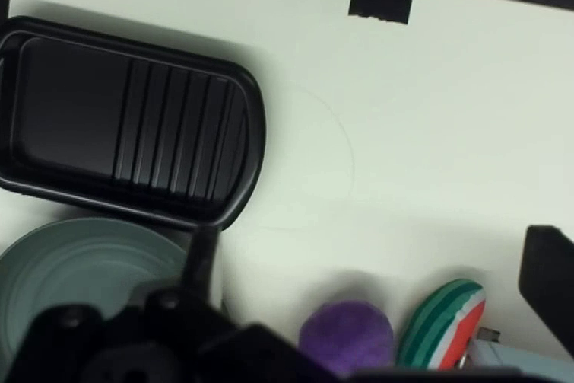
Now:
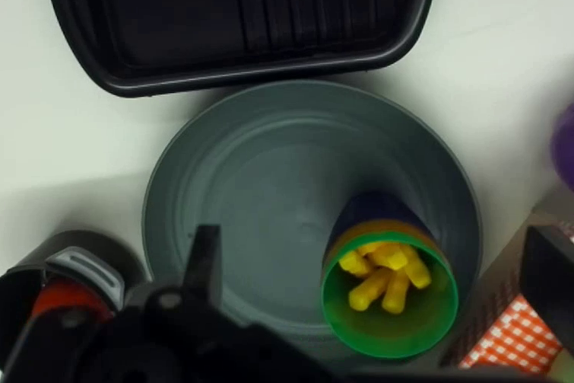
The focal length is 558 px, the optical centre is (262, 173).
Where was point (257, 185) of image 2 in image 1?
[88, 285]
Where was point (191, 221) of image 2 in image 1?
[25, 296]
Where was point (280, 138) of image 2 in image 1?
[116, 257]
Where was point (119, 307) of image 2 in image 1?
out of view
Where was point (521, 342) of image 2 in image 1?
out of view
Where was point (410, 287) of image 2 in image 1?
out of view
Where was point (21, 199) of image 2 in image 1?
out of view
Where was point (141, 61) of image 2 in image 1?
[28, 162]
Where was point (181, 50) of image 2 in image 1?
[62, 166]
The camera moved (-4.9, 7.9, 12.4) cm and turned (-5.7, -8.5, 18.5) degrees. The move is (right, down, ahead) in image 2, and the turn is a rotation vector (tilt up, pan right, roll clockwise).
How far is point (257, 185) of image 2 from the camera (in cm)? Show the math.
Match in image 1: (88, 285)
Lens distortion: small
Corrected for the turn = (88, 285) rotated by (5.7, 8.5, -18.5) degrees = (210, 261)
Shift in y = 261 − 185 = 76 px
Pixels from centre = 261 − 173 = 88 px
Depth = (focal length × move down − pixels from centre × move ahead) ÷ shift = (558 × 7.9 − 88 × 12.4) ÷ 76 = (4408.2 − 1091.2) ÷ 76 = 3317 ÷ 76 = 43.6 cm
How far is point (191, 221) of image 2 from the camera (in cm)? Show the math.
Match in image 1: (25, 296)
Lens distortion: small
Corrected for the turn = (25, 296) rotated by (5.7, 8.5, -18.5) degrees = (159, 287)
Shift in y = 287 − 221 = 66 px
Pixels from centre = 287 − 173 = 114 px
Depth = (focal length × move down − pixels from centre × move ahead) ÷ shift = (558 × 7.9 − 114 × 12.4) ÷ 66 = (4408.2 − 1413.6) ÷ 66 = 2994.6 ÷ 66 = 45.4 cm
